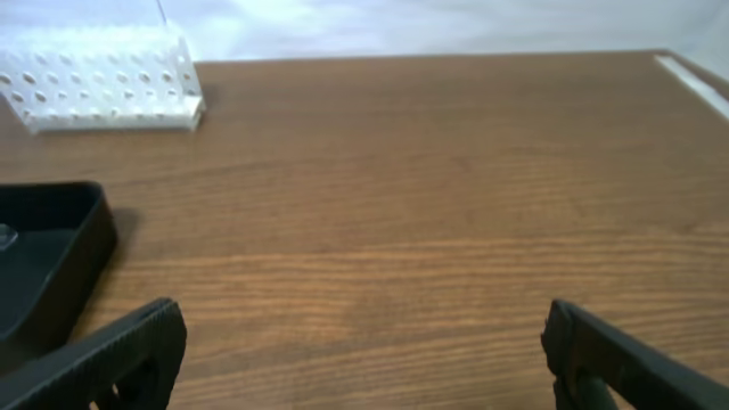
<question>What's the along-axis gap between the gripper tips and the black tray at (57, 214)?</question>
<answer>~15.2 cm.</answer>
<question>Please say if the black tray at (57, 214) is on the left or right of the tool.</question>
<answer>Left.</answer>
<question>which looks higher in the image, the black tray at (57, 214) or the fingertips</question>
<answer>The black tray at (57, 214).</answer>
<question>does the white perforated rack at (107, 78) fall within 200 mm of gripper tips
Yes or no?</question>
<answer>No.</answer>
